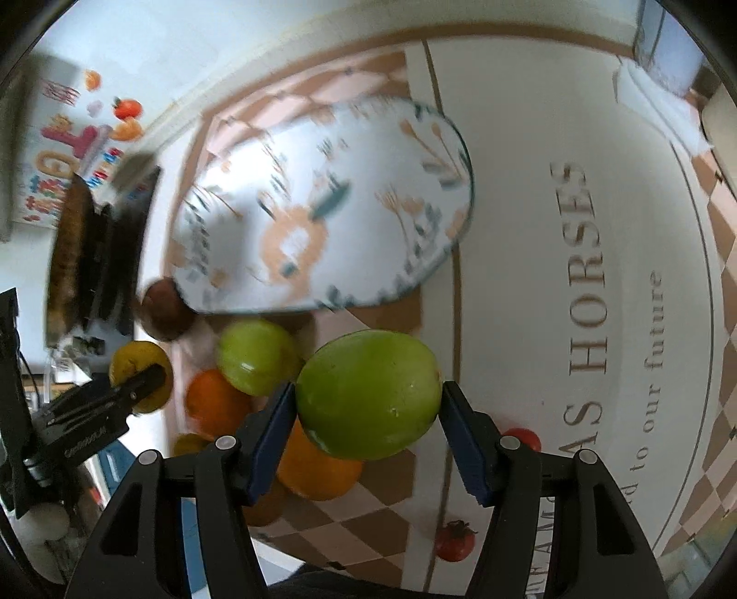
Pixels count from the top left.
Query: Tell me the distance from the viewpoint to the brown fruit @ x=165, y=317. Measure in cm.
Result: In this image, the depth of the brown fruit @ x=165, y=317 is roughly 21.2 cm.
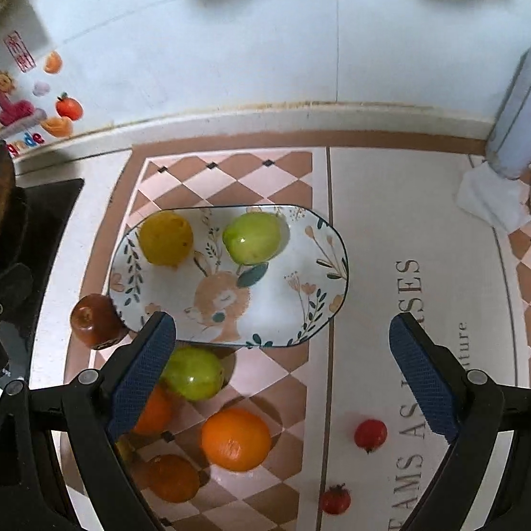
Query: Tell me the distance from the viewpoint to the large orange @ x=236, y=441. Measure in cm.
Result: In this image, the depth of the large orange @ x=236, y=441 is roughly 20.3 cm.
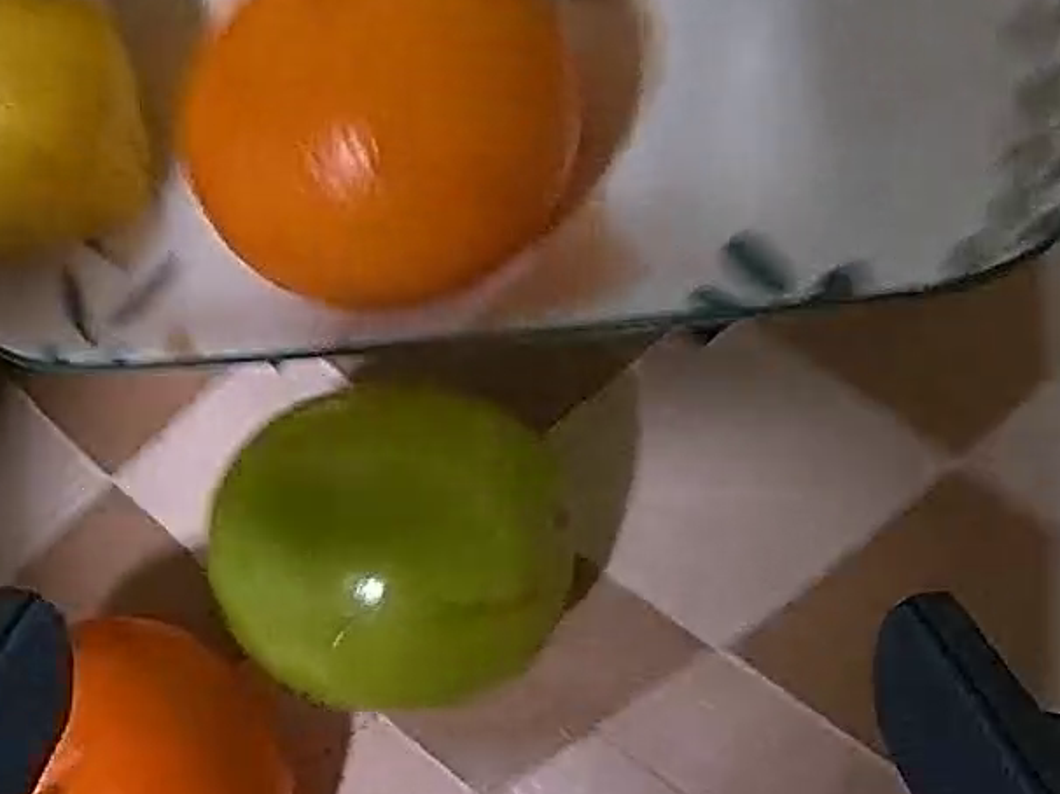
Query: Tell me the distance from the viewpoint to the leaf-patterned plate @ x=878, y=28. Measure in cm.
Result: In this image, the depth of the leaf-patterned plate @ x=878, y=28 is roughly 16.9 cm.
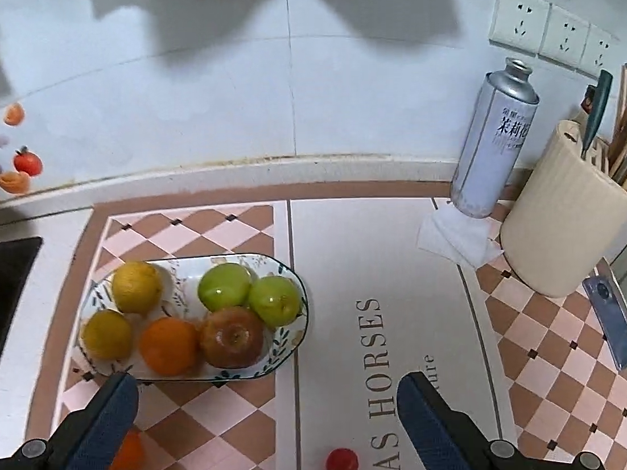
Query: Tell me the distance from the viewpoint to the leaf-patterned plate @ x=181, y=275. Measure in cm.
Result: In this image, the depth of the leaf-patterned plate @ x=181, y=275 is roughly 42.4 cm.
